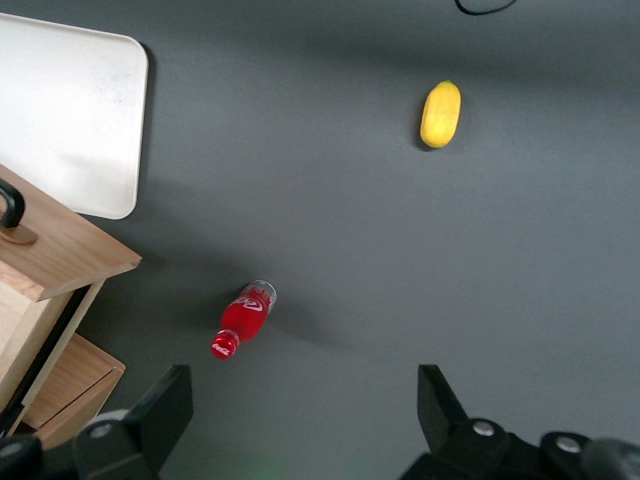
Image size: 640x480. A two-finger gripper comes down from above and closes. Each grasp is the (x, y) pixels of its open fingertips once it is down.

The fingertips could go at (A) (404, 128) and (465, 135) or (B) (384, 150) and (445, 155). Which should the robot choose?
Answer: A

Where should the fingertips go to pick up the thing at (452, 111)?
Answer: [[415, 111], [461, 119]]

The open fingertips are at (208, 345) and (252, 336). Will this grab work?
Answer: Yes

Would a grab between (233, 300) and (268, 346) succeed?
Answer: No

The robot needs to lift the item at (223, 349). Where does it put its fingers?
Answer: [[212, 327], [246, 348]]

